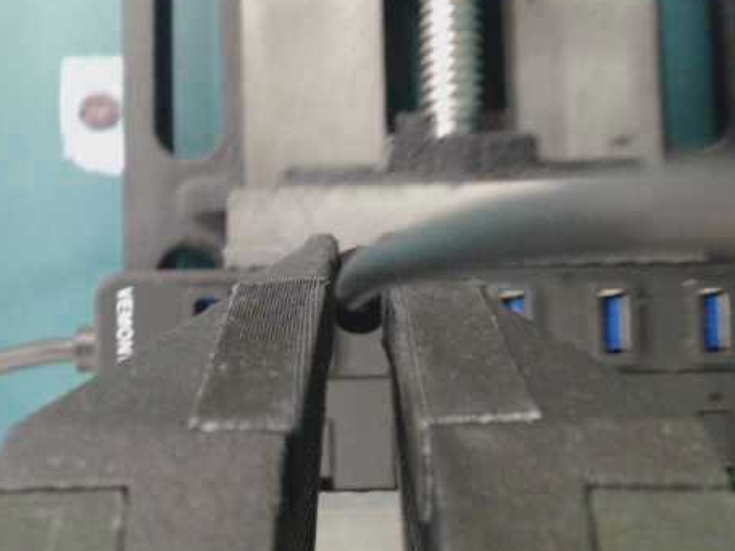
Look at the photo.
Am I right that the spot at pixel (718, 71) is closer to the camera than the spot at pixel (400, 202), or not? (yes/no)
no
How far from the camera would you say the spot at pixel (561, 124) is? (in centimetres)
The depth of the spot at pixel (561, 124) is 24.3 centimeters.
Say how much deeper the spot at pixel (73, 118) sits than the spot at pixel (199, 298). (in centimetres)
Behind the spot at pixel (199, 298), at a greater camera distance, sits the spot at pixel (73, 118), by 5.7 centimeters.
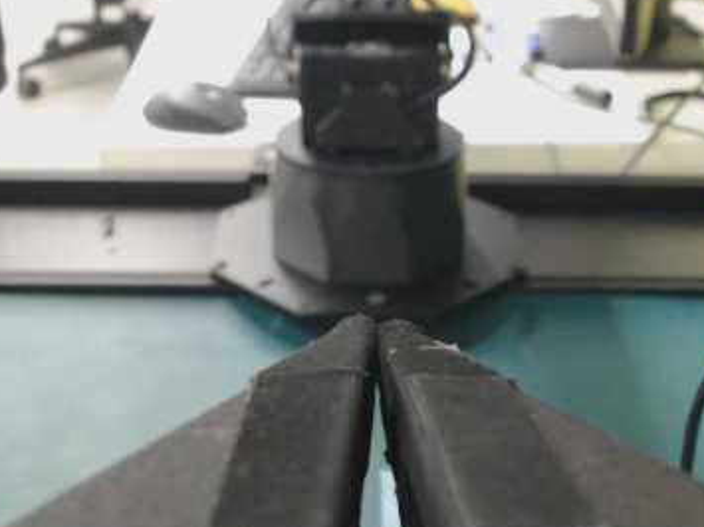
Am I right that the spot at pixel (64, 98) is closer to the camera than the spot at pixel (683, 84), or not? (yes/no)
no
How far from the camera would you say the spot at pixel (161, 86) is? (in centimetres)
The depth of the spot at pixel (161, 86) is 120.6 centimeters.
